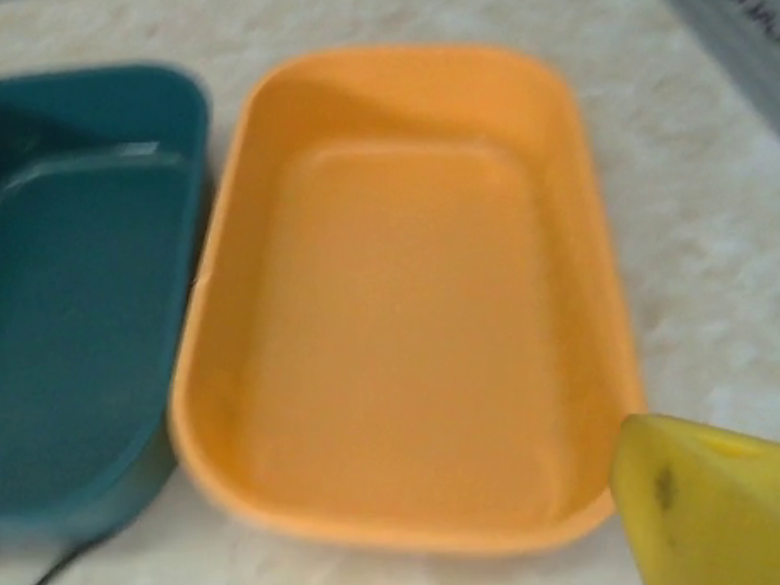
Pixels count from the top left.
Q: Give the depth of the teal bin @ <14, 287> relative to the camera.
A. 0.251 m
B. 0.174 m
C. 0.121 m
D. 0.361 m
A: D. 0.361 m
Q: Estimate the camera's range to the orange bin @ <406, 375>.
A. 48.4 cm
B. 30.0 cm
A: B. 30.0 cm
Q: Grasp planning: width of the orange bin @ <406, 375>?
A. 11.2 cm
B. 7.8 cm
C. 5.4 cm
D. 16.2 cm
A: D. 16.2 cm
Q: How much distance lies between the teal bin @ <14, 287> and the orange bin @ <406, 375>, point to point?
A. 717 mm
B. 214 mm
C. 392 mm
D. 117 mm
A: B. 214 mm
